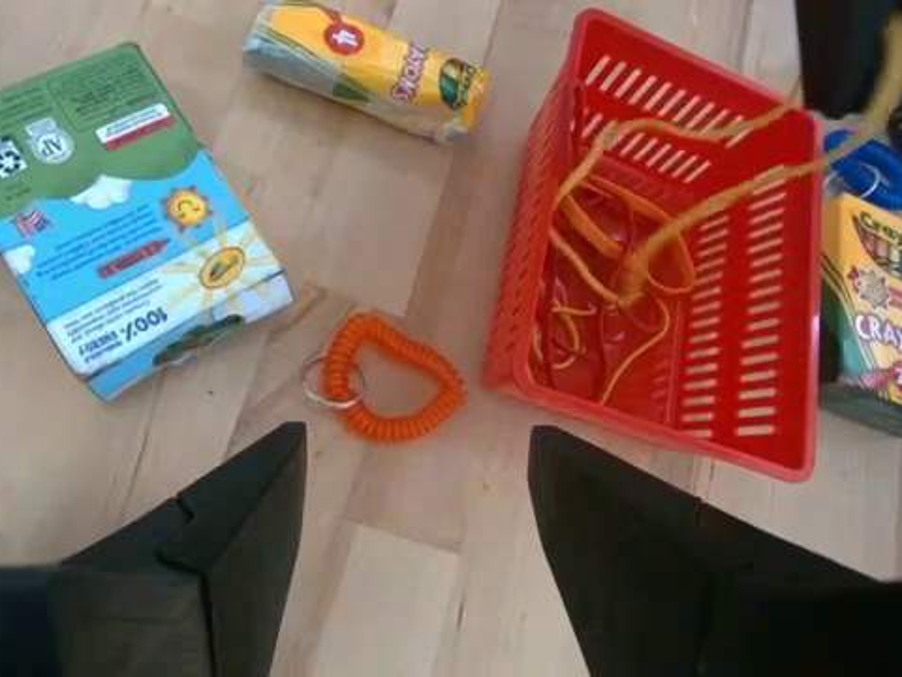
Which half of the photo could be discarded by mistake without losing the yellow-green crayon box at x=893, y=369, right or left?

left

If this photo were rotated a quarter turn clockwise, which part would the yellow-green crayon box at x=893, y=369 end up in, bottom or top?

bottom

